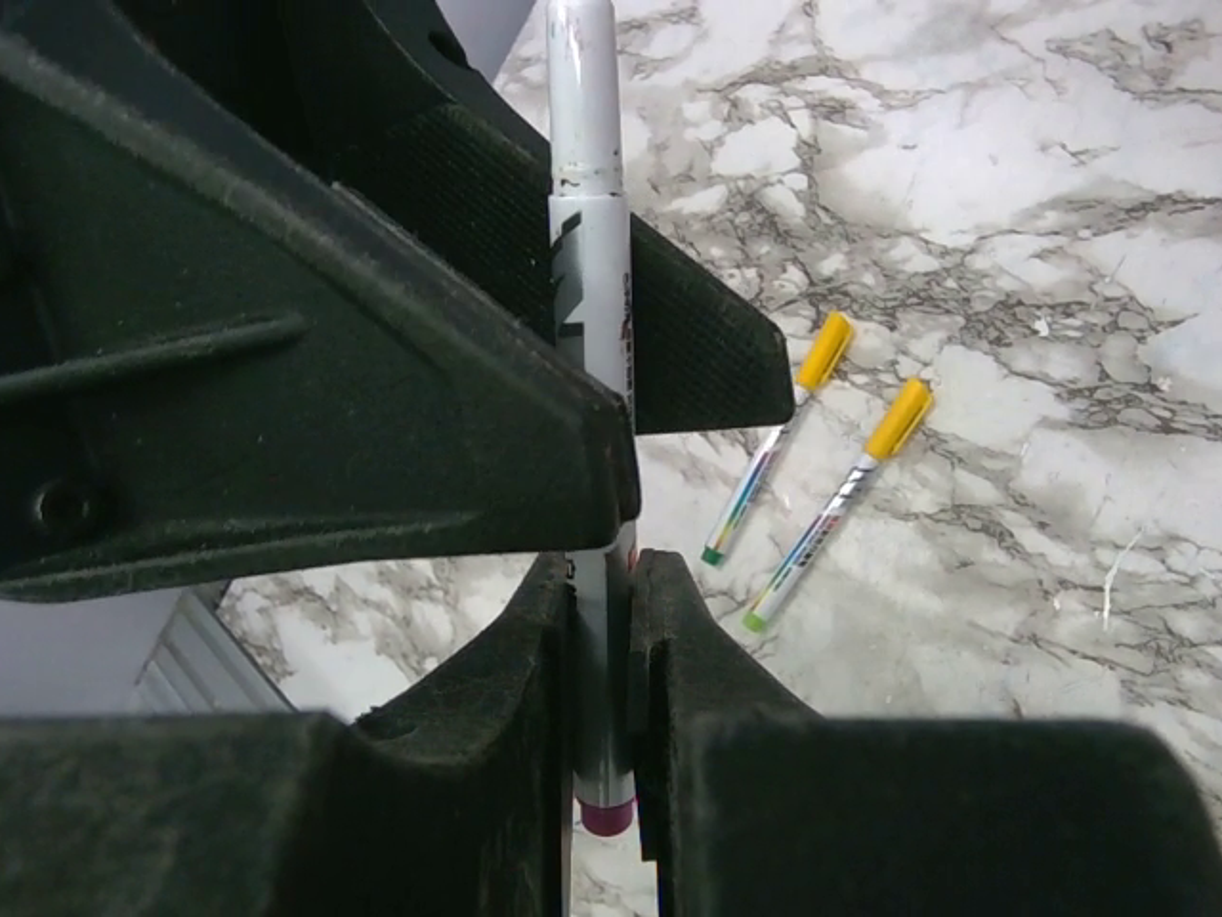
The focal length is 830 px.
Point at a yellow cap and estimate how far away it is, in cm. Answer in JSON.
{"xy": [835, 333], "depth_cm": 41.2}
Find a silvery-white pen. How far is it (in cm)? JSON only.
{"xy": [589, 205], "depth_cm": 10.7}
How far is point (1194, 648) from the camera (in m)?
0.307
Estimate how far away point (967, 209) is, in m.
0.403
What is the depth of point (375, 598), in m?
0.549
